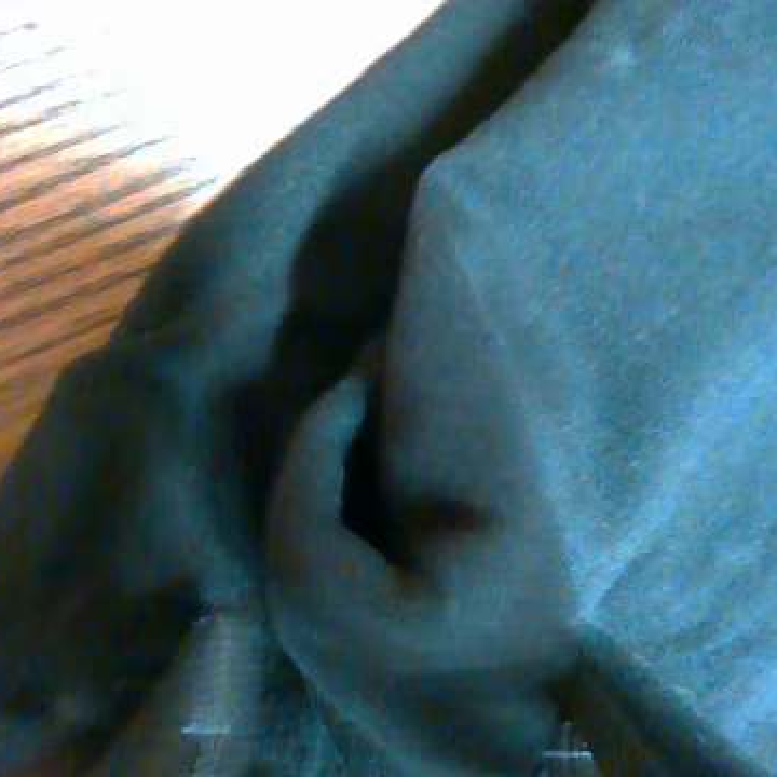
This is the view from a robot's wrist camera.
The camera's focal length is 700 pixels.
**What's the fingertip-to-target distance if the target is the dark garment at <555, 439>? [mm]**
55mm

